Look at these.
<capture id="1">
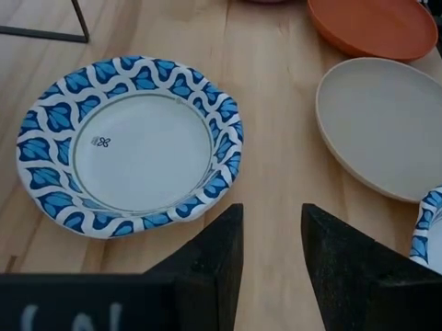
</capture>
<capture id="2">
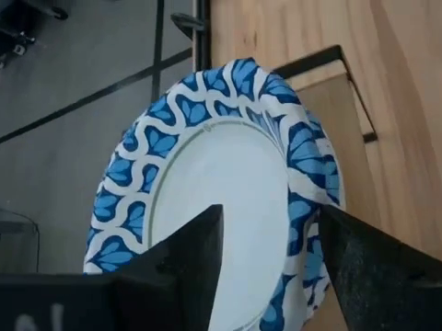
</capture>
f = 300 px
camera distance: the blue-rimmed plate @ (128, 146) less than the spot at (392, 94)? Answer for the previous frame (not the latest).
yes
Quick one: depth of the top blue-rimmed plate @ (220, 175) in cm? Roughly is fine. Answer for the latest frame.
21
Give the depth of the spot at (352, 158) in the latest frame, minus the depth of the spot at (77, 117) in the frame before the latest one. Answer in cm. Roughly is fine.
-11
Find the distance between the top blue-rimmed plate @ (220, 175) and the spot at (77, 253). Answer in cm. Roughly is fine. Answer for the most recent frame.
210
